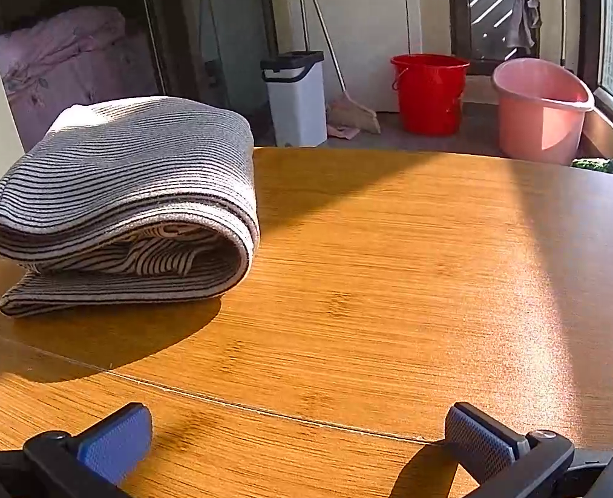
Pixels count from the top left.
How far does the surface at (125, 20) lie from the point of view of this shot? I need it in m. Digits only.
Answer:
1.742
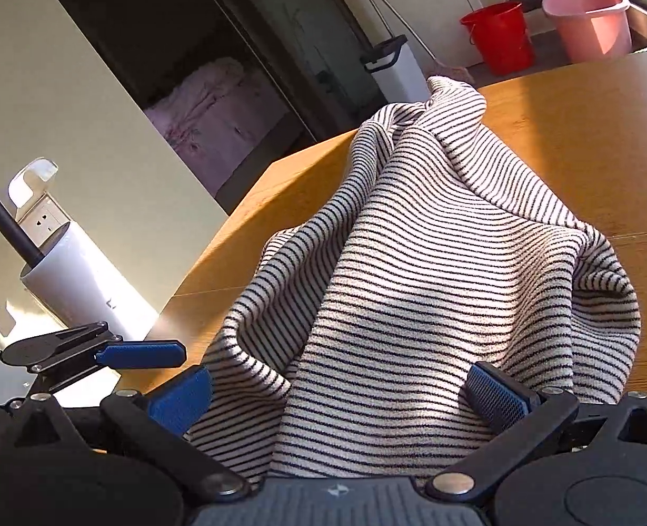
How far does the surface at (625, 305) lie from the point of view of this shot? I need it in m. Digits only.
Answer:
0.119
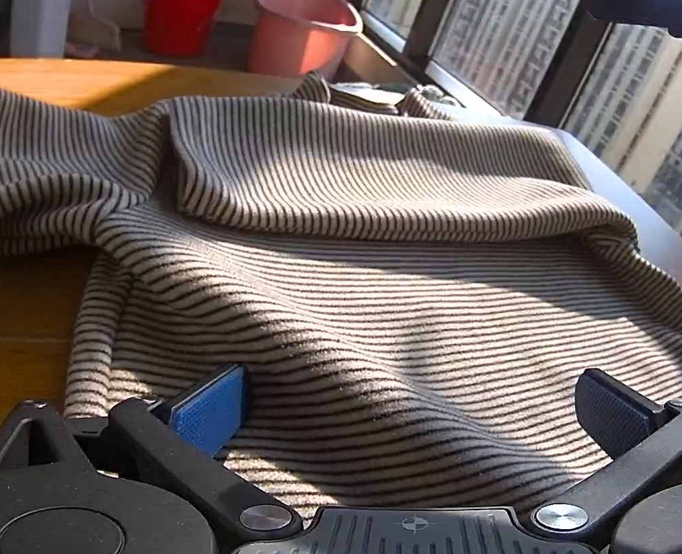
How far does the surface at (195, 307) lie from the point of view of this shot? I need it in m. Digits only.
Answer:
0.159
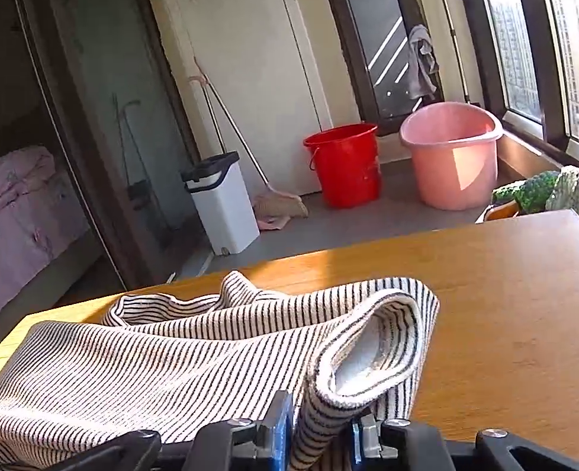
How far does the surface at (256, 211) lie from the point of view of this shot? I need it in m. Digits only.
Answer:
2.055
